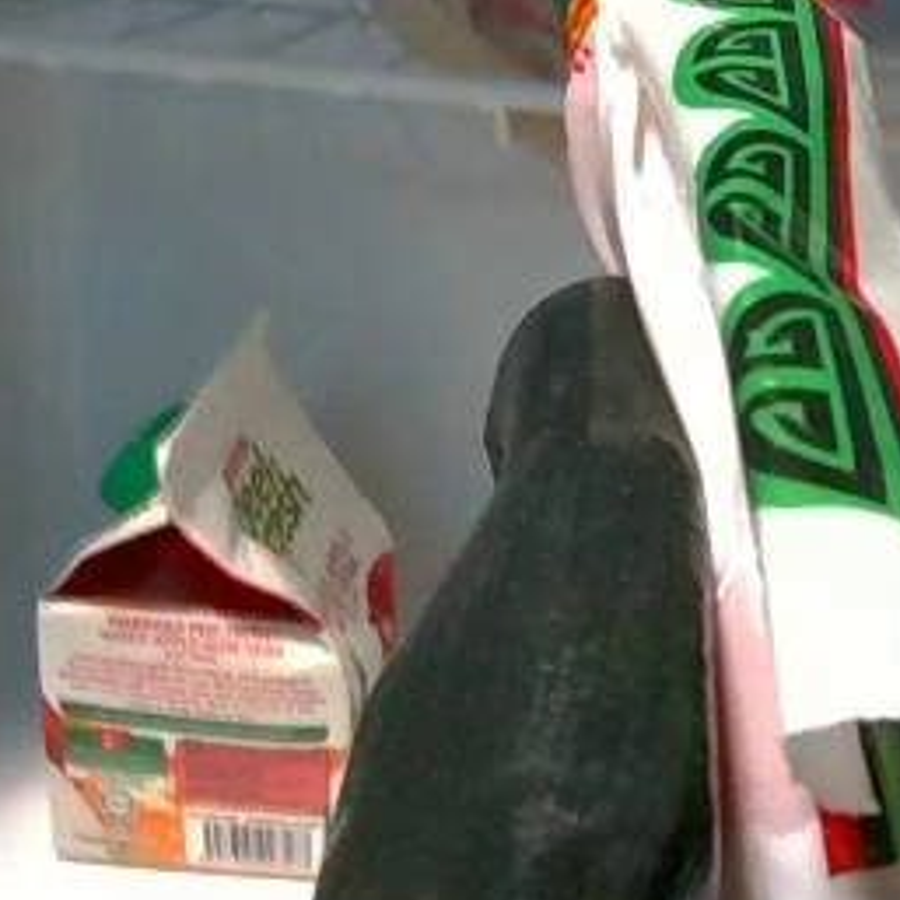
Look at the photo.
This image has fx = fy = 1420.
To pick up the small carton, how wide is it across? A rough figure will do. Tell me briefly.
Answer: Roughly 7 cm.
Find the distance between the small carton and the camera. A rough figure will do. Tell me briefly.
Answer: It's about 30 cm away.
